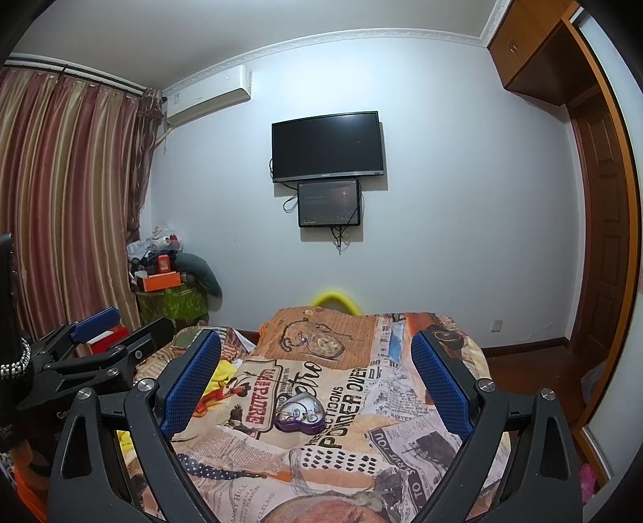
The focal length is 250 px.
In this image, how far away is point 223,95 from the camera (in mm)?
1508

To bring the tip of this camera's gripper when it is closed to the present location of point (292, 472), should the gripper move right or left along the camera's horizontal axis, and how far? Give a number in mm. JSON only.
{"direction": "left", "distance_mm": 32}

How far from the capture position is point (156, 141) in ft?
6.118

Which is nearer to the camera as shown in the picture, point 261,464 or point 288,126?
point 261,464

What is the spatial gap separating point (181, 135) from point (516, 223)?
2.796 m

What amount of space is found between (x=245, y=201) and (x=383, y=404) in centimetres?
161.9

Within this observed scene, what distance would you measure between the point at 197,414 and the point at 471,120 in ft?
6.829

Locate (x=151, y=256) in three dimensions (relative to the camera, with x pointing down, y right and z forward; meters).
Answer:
(-0.070, -1.165, 1.525)

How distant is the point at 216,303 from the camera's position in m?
1.931

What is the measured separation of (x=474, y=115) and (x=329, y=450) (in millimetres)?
1960

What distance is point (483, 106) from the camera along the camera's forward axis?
46.49 inches

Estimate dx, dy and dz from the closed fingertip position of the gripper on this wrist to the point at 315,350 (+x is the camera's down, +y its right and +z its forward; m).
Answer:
(0.237, 0.006, 0.649)

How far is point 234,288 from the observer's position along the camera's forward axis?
186.0cm

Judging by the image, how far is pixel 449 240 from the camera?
56.20 inches

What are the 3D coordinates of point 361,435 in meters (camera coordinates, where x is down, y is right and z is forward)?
(0.301, 0.087, 0.362)

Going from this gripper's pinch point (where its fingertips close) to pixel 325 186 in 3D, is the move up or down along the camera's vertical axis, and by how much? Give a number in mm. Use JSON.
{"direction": "up", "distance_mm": 533}

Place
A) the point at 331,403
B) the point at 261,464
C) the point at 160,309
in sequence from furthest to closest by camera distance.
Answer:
1. the point at 160,309
2. the point at 331,403
3. the point at 261,464

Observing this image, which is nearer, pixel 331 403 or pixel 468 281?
pixel 331 403

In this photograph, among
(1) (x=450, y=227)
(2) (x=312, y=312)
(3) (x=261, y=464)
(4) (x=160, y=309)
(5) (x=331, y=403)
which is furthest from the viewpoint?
(4) (x=160, y=309)

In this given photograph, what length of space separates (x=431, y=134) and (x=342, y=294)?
124.6cm

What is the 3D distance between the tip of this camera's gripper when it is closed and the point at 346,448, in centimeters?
34.2

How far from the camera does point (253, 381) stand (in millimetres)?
567

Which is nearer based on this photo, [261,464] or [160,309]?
[261,464]

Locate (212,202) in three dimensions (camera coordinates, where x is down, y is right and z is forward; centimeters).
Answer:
(-49.9, -79.0, 179.8)

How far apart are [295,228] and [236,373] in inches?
46.43

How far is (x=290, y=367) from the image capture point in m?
0.672

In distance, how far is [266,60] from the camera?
1.503m
